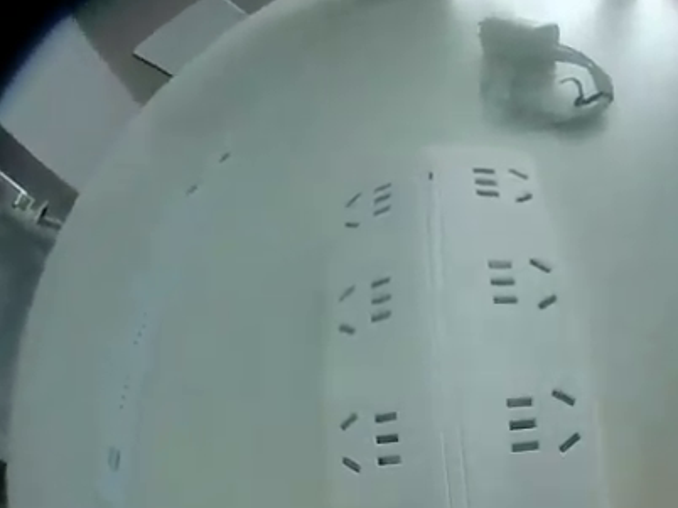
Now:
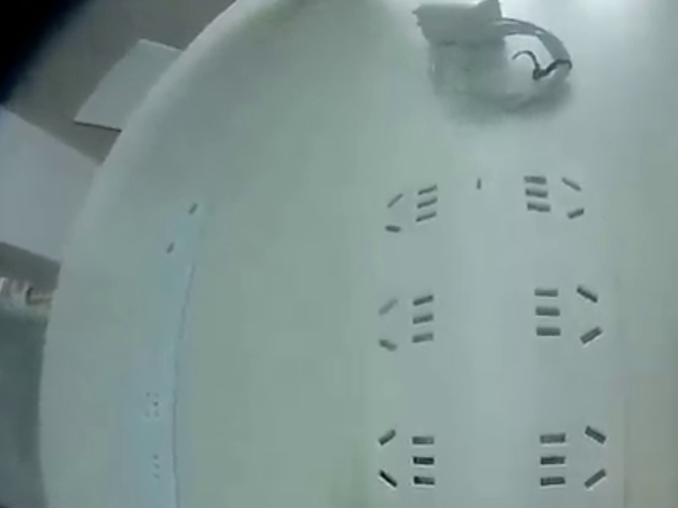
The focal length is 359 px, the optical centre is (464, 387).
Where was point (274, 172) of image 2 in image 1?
[307, 138]
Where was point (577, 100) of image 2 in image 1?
[611, 132]
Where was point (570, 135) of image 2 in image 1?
[598, 161]
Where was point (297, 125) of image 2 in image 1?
[341, 100]
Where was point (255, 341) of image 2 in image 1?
[247, 291]
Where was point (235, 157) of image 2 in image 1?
[274, 118]
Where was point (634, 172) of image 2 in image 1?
[652, 206]
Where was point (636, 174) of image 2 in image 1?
[653, 208]
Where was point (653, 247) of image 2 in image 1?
[658, 276]
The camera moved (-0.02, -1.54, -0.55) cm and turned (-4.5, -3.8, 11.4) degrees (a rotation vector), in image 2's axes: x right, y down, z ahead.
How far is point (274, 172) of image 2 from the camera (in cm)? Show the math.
Same point in image 1: (307, 138)
Lens distortion: too large to triangulate
Estimated depth ≈ 17.4 cm
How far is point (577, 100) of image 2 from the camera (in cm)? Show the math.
Same point in image 1: (611, 132)
Lens distortion: too large to triangulate
Estimated depth ≈ 14.5 cm
